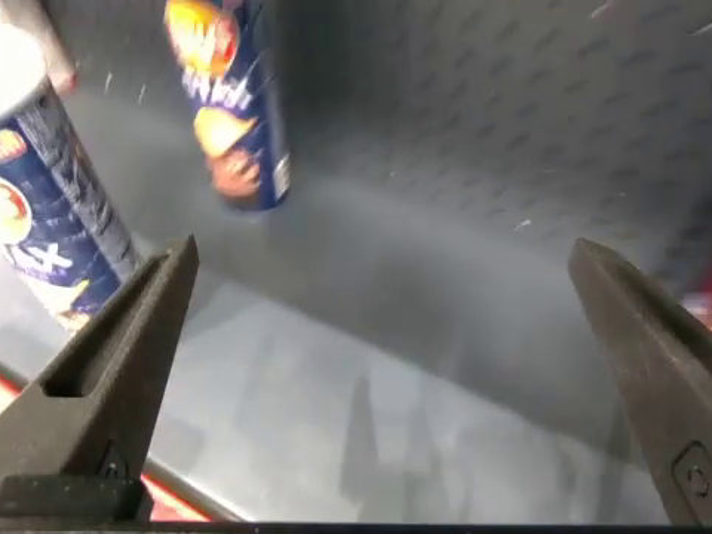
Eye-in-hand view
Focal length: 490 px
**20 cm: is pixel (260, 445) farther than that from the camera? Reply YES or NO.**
YES

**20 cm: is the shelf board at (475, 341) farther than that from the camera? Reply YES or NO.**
YES

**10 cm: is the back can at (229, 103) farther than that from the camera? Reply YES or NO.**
YES

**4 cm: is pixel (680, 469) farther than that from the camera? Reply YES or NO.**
YES

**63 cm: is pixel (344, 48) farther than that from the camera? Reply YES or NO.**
NO

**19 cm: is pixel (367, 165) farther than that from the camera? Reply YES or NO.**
YES

